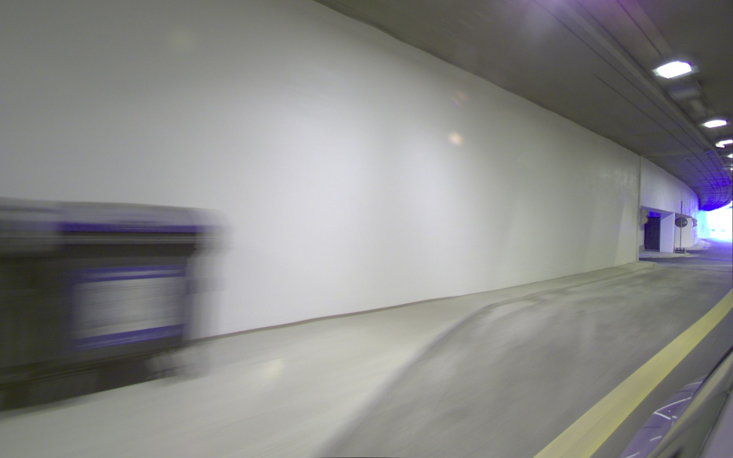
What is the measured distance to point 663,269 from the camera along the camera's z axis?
13.5m

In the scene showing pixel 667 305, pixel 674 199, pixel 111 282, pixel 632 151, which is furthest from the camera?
pixel 674 199

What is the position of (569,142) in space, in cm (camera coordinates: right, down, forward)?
(584, -222, 1068)

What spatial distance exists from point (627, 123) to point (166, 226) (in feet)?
42.1

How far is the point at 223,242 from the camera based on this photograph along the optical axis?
4.53 metres

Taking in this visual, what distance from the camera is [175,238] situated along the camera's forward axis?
314 centimetres

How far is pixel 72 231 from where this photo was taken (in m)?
2.71

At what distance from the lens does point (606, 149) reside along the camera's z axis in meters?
12.7

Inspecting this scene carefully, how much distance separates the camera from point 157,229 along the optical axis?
307cm

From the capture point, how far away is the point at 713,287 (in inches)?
376

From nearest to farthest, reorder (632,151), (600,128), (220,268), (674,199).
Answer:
(220,268) → (600,128) → (632,151) → (674,199)

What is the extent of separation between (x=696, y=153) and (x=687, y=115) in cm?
803

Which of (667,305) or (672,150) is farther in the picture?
(672,150)

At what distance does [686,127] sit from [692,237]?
23903 millimetres

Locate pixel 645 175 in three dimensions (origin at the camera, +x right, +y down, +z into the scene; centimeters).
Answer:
(1194, -199, 1596)

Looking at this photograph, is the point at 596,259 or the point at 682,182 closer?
the point at 596,259

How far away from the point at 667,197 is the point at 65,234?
24.6m

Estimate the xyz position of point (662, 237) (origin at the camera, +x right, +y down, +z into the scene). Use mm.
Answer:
(18644, 762, 23516)

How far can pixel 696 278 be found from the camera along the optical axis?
1111 cm

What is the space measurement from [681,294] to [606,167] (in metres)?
5.59

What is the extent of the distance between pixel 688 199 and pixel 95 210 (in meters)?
32.4

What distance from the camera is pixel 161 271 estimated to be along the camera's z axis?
3127mm

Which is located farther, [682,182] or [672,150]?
[682,182]
